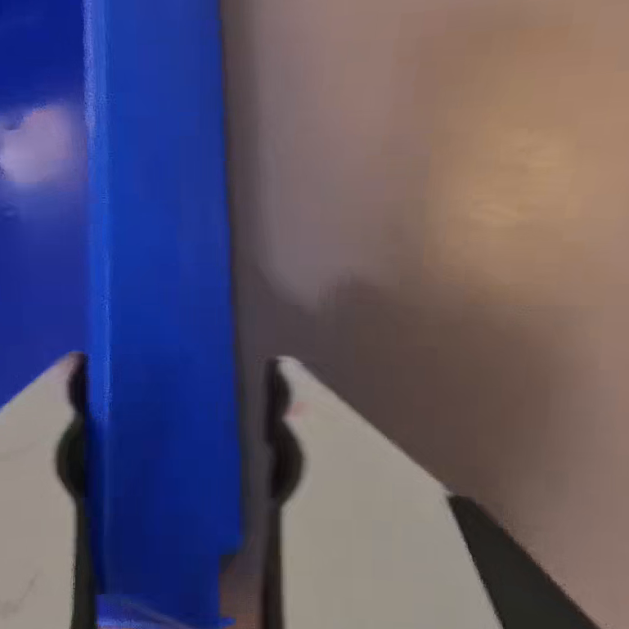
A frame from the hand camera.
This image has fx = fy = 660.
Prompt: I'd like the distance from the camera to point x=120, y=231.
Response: Maybe 13.1 centimetres.

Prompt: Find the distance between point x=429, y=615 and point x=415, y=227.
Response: It comes to 15.0 centimetres.

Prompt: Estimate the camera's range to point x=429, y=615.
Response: 7.5 centimetres from the camera.

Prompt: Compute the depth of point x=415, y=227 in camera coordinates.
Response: Looks like 21.3 centimetres.

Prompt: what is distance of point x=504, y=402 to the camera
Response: Close to 19.1 centimetres.

